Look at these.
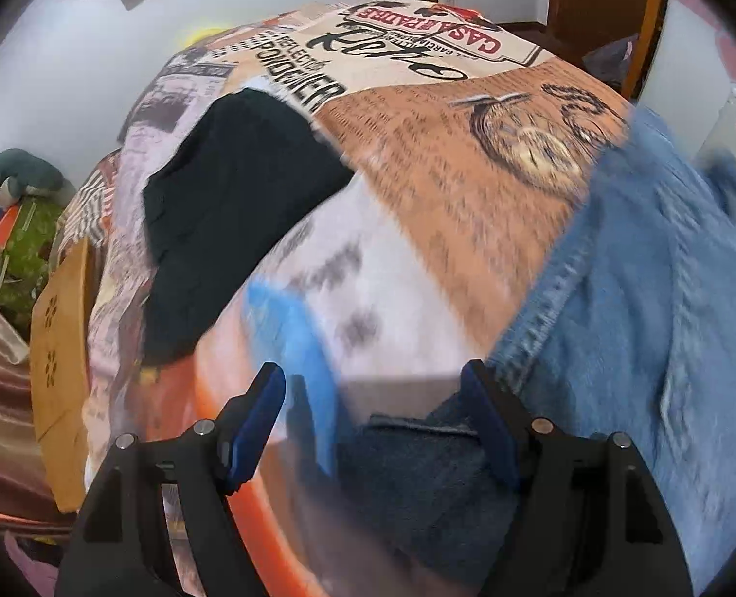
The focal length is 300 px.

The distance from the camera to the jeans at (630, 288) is 9.7cm.
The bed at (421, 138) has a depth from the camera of 18.4cm.
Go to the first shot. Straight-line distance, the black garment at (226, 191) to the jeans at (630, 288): 28.2cm.
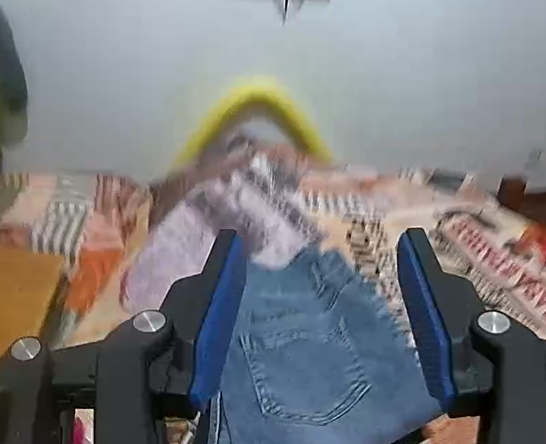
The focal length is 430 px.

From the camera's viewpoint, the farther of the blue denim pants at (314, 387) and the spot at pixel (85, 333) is the spot at pixel (85, 333).
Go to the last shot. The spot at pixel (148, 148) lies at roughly 154.5cm from the camera.
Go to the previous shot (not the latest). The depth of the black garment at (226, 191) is 21.9cm.
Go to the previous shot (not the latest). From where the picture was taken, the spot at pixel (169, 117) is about 33.2cm away.
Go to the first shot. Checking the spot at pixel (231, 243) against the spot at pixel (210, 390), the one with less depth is the spot at pixel (210, 390).
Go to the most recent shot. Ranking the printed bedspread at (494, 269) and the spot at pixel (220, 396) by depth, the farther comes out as the printed bedspread at (494, 269).
